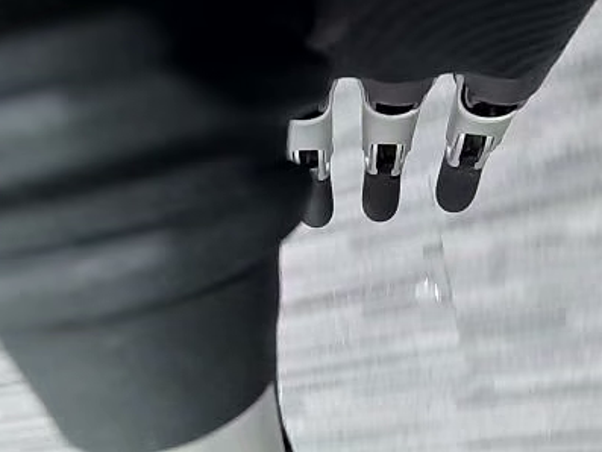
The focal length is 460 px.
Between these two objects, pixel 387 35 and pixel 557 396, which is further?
pixel 557 396

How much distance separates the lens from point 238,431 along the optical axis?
64 millimetres

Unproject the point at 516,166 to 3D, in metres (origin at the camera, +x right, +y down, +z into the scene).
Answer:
(0.265, -0.074, 0.539)

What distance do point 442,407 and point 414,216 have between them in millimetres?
240

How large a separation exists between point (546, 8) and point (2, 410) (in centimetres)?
105.3

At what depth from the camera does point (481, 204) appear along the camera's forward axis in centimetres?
54.9

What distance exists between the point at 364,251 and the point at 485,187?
17.5 cm

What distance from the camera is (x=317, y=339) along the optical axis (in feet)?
1.99

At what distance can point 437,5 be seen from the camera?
0.07 meters

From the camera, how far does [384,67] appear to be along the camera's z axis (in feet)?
0.27

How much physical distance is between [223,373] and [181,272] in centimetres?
1.7

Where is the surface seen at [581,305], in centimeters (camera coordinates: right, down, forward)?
(31.9, 9.0, 48.1)

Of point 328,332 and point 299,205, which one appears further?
point 328,332

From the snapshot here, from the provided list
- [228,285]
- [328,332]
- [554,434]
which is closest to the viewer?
[228,285]

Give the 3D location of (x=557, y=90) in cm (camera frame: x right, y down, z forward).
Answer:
(31.4, -16.6, 53.7)

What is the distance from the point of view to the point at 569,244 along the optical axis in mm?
498

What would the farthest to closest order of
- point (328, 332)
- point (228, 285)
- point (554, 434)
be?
1. point (328, 332)
2. point (554, 434)
3. point (228, 285)

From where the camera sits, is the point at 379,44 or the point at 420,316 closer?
the point at 379,44

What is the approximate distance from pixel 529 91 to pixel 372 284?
0.49 m

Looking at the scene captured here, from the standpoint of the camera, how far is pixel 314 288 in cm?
62.3

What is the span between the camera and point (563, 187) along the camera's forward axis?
0.51m

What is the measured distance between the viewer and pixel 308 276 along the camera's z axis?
63.3 centimetres

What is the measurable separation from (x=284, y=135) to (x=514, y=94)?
0.08 meters
